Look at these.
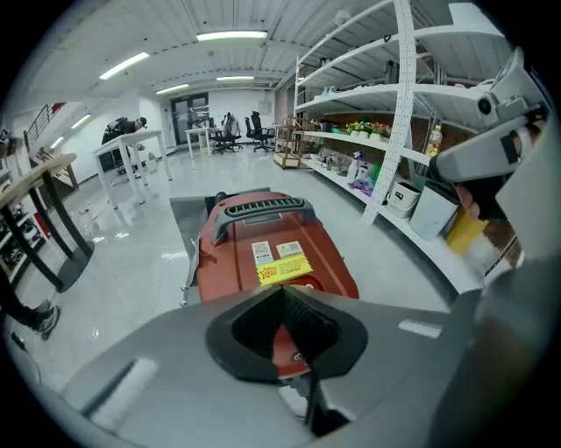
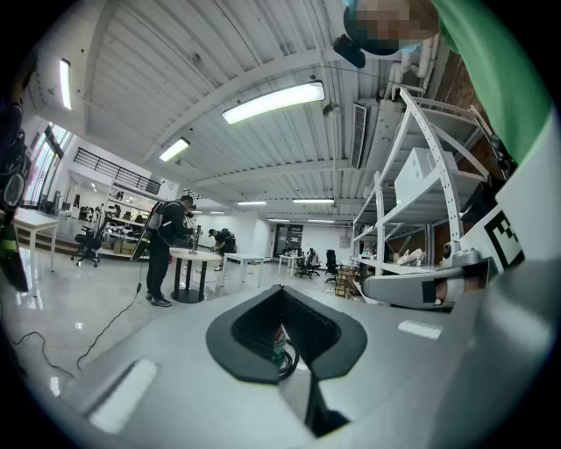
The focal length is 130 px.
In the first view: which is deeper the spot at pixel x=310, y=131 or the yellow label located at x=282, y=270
the spot at pixel x=310, y=131

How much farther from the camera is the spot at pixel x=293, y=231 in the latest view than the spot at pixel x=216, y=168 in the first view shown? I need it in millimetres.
4217 mm

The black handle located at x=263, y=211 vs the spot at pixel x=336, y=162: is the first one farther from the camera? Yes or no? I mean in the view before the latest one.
no

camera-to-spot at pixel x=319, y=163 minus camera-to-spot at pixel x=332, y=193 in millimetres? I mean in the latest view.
-1458 mm

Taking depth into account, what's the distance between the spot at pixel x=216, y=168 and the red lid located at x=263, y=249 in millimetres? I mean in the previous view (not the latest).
2414 mm

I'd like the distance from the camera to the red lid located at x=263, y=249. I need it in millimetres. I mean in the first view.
154 mm

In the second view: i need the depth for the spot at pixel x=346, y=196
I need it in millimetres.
4022 mm

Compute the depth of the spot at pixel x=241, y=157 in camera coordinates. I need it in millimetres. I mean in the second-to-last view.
2932 mm

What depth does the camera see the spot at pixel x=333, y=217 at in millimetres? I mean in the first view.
1006 mm

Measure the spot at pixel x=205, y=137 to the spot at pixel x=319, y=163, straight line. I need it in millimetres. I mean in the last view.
2367 mm

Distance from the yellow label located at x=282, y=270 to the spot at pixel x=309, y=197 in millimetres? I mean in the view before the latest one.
1214 mm

